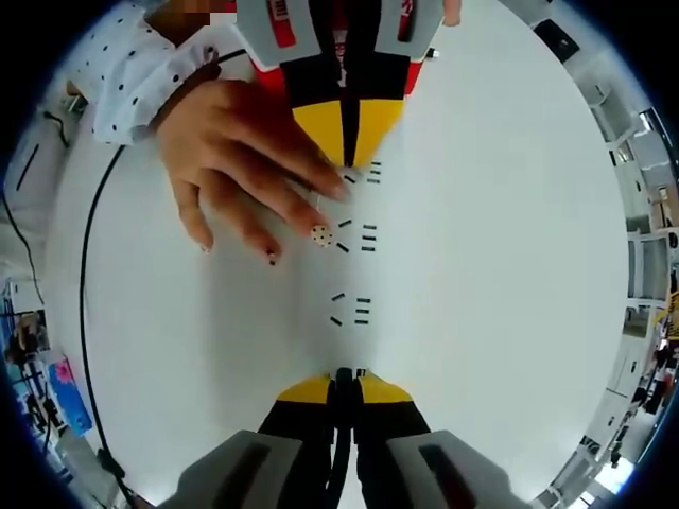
- distance from camera to the spot at <214, 263>: 12.5 centimeters
- the spot at <264, 260> range from camera: 12.5 centimeters
- the spot at <215, 208> camera depth: 11.4 centimeters
- distance from camera to the spot at <316, 372>: 12.6 centimeters
- the spot at <270, 361> camera depth: 12.5 centimeters
- the spot at <336, 257> depth from viewpoint: 12.7 centimeters
- depth of the spot at <303, 348>: 12.6 centimeters
